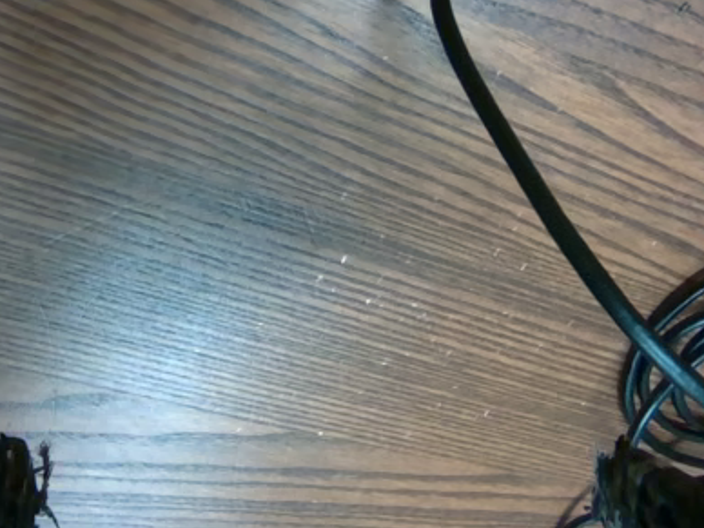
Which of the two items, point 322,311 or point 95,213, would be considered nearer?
point 95,213

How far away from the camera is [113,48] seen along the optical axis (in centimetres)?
15.4

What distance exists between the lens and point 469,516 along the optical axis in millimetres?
280

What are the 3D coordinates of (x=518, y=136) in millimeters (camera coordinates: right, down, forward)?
(52, -40, 187)

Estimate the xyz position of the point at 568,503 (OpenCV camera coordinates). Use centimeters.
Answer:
(10.4, 11.5, 28.6)

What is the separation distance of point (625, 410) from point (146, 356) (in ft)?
0.649

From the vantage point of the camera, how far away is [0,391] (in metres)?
0.203

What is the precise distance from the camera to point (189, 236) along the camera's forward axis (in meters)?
0.185

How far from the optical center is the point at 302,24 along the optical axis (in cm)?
16.0

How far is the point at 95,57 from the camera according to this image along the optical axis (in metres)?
0.155

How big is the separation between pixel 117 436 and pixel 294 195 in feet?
0.391

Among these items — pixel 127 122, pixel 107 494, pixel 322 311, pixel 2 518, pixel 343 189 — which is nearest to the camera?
pixel 2 518

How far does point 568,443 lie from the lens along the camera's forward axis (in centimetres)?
26.4

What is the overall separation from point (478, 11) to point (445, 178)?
0.050 metres

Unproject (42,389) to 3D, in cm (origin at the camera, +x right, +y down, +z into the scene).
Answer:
(-11.1, 4.5, 20.5)

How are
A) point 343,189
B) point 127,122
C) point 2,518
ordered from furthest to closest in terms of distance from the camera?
1. point 343,189
2. point 127,122
3. point 2,518

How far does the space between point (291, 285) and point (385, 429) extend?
0.265ft

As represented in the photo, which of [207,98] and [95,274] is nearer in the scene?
[207,98]

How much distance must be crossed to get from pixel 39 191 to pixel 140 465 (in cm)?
11.9

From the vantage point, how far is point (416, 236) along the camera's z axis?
7.82 inches

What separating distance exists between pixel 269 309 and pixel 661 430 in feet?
0.618

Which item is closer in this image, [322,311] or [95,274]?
[95,274]

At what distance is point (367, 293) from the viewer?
0.679 ft
